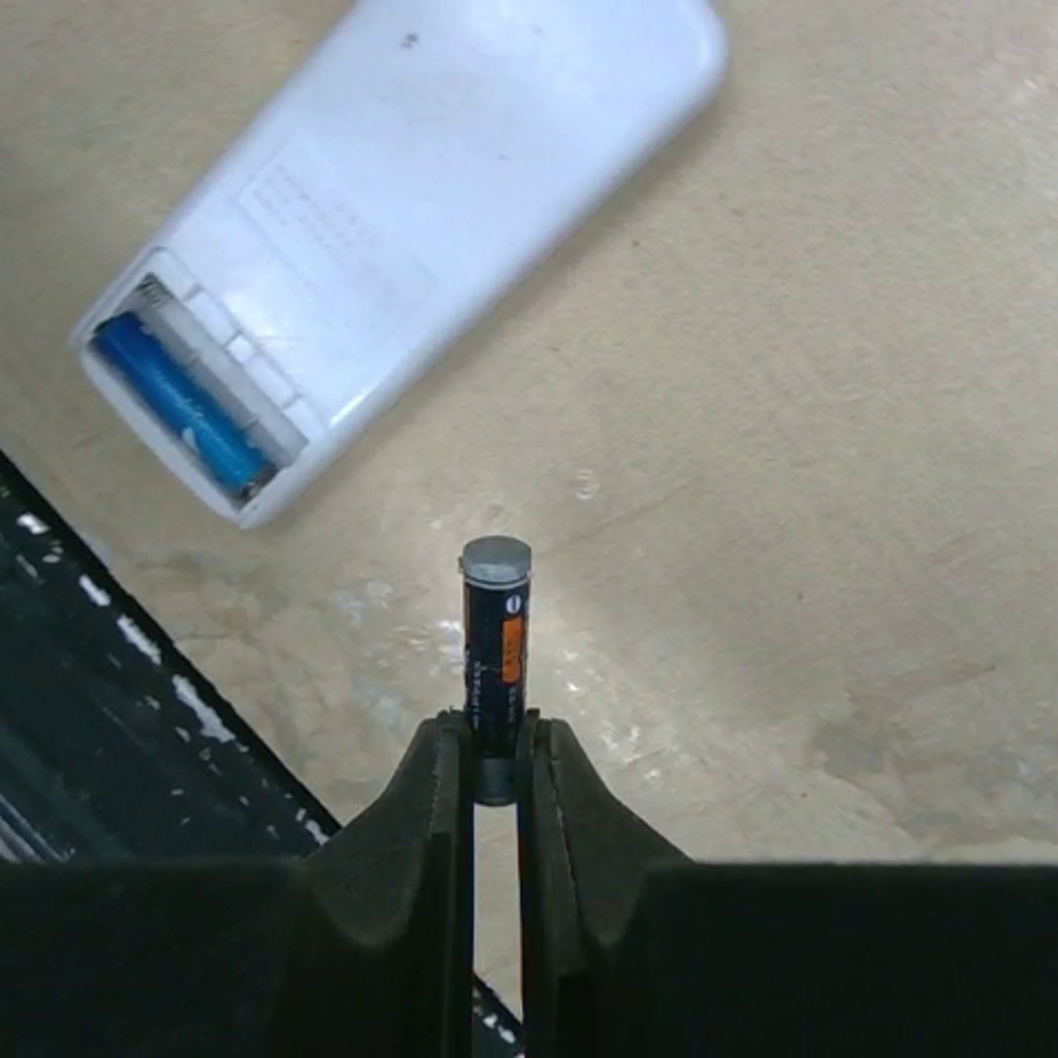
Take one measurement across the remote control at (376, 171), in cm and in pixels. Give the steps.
True size ≈ 5.2 cm
Endpoints: (291, 82), (498, 298)
Apparent size = √((498 - 291)² + (298 - 82)²) = 299 px
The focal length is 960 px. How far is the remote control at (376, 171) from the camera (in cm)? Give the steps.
Distance from the camera = focal length · true size / apparent size = 960 · 5.2 / 299 = 16.7 cm
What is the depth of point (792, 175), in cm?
17.7
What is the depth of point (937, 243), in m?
0.176
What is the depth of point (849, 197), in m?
0.177
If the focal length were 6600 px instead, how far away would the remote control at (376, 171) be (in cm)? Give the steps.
Distance from the camera = focal length · true size / apparent size = 6600 · 5.2 / 299 = 114.8 cm
